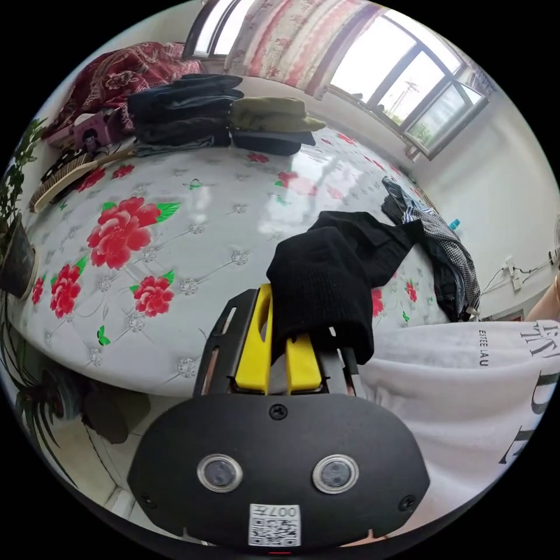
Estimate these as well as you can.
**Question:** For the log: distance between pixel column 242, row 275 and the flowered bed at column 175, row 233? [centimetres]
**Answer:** 19.3 cm.

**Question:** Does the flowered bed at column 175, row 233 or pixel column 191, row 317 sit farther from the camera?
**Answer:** The flowered bed at column 175, row 233.

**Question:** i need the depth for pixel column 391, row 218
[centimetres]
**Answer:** 73.6 cm.

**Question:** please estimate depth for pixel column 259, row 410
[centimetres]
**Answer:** 4.7 cm.

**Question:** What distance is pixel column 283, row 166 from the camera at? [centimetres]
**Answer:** 57.6 cm.

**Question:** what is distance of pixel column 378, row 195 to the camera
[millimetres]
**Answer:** 805 mm.

